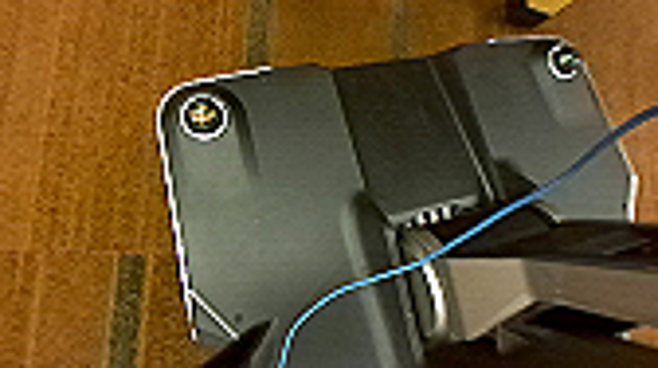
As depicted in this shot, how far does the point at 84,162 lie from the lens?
2.143ft

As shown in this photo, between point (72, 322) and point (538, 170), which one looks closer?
point (538, 170)

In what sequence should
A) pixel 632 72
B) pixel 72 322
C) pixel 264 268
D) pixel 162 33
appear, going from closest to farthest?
pixel 264 268 < pixel 72 322 < pixel 162 33 < pixel 632 72

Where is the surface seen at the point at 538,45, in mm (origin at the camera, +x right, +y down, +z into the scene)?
(328, -218, 555)

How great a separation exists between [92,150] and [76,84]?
127 millimetres

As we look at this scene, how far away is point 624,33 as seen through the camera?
3.129 ft

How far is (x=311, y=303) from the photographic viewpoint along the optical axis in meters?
0.388

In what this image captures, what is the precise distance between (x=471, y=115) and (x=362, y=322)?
1.061 feet

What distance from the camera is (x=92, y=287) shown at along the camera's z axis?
2.097 feet

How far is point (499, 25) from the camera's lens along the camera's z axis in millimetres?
883

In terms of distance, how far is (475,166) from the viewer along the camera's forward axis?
0.507 m

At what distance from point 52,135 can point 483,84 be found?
743mm

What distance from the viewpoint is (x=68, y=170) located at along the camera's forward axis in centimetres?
64.7

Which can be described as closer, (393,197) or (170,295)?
(393,197)

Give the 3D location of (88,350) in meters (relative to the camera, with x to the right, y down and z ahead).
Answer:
(-0.429, 0.297, 0.632)

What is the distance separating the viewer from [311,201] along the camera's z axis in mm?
423

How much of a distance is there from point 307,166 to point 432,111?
0.220 m

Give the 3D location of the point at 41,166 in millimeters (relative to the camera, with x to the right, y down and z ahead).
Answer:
(-521, -32, 642)

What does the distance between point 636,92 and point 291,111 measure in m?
1.001

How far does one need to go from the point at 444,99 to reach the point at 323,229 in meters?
0.283

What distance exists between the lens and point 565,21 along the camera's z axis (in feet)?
3.023

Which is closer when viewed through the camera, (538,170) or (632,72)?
(538,170)

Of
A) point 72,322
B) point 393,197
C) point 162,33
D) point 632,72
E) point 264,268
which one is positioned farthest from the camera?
point 632,72
